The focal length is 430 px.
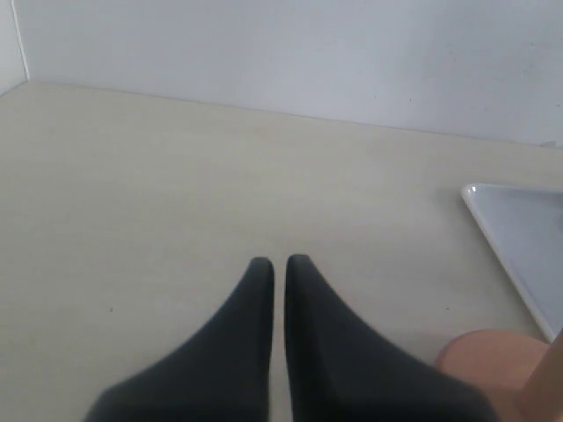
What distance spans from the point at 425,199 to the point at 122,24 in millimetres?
493

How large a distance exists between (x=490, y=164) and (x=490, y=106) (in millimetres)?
99

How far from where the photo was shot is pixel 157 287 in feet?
1.183

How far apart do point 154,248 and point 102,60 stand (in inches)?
16.10

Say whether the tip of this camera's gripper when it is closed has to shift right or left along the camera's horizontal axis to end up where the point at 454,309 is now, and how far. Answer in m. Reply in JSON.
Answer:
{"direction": "right", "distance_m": 0.147}

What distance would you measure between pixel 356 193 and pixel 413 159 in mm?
136

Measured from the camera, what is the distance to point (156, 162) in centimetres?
52.9

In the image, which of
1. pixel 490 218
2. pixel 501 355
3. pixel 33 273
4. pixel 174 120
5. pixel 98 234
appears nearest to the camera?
pixel 501 355

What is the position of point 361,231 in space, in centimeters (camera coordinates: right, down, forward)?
(8.4, 4.2, 44.9)

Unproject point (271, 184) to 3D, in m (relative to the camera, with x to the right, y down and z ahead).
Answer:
(-0.010, -0.009, 0.511)

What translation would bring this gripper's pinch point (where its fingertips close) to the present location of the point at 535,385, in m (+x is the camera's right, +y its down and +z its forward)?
(0.141, 0.076, 0.124)

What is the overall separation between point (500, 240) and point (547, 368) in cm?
24.2

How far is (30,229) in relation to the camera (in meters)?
0.405

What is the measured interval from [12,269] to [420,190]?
434mm

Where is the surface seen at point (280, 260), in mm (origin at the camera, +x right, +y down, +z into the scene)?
(0, 18, 112)

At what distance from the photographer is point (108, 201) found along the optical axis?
17.81 inches

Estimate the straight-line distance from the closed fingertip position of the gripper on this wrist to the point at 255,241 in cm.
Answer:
30.2

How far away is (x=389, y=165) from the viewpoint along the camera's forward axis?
57.7 centimetres

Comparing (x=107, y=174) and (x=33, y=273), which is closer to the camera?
(x=33, y=273)

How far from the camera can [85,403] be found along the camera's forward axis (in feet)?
0.903

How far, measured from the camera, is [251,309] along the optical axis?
85mm

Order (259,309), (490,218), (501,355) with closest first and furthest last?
1. (259,309)
2. (501,355)
3. (490,218)

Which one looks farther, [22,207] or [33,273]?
[22,207]

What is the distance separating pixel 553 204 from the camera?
52.6 centimetres

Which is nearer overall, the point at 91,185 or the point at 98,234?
the point at 98,234

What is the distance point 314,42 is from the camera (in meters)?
0.623

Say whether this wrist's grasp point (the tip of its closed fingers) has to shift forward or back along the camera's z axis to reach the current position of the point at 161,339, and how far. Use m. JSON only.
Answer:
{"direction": "forward", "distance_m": 0.199}
